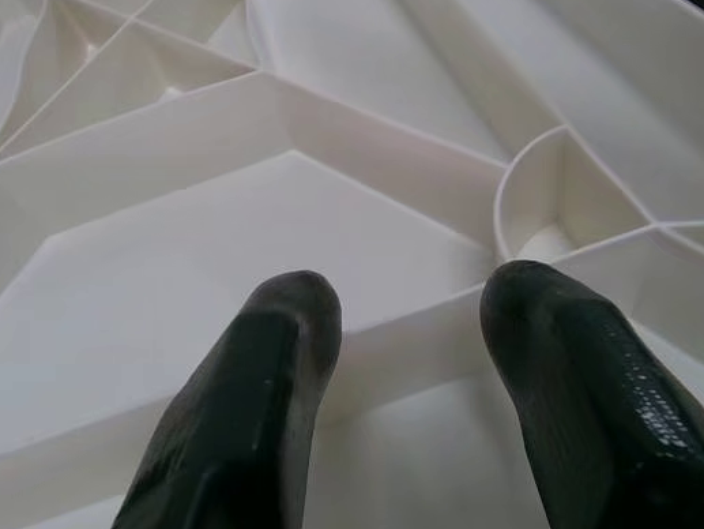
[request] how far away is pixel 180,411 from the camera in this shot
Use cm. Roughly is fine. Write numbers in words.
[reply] seven centimetres
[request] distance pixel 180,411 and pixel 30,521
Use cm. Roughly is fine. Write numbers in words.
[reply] eight centimetres
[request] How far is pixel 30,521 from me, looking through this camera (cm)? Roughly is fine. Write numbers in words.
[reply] twelve centimetres
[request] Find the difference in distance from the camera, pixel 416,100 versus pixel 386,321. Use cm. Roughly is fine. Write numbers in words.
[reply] six centimetres
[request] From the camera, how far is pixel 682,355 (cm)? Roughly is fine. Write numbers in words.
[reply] eleven centimetres
